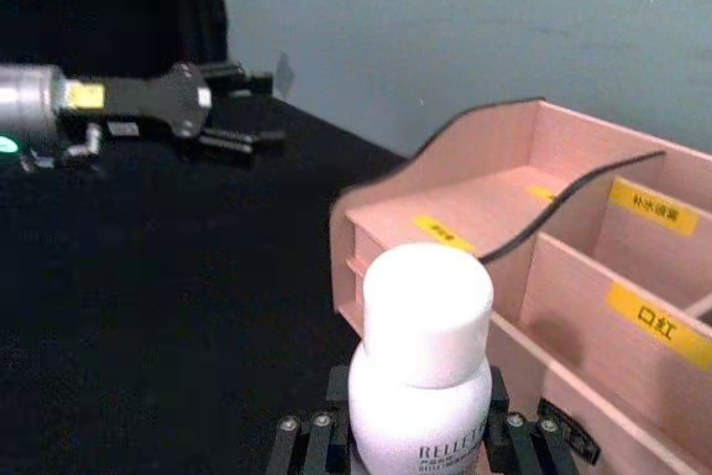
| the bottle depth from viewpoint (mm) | 119 |
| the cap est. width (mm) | 31 |
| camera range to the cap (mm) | 117 |
